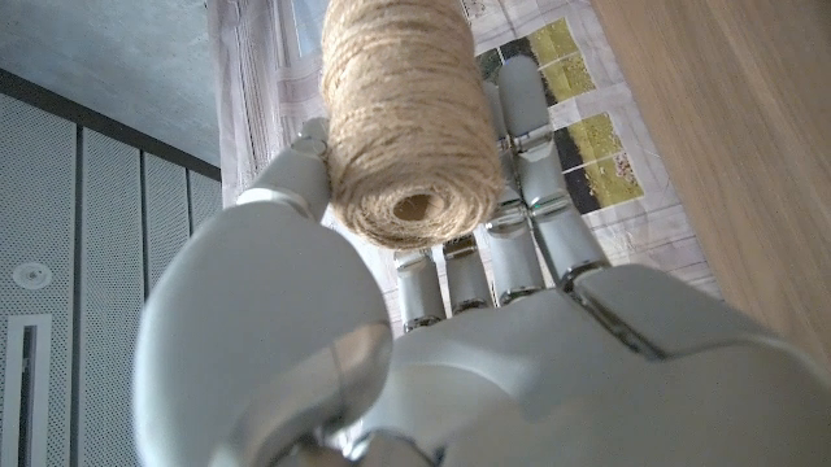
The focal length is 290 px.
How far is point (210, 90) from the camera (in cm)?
113.0
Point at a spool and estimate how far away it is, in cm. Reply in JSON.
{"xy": [410, 155], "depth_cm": 8.1}
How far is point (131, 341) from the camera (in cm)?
100.1
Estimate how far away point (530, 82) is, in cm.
10.6
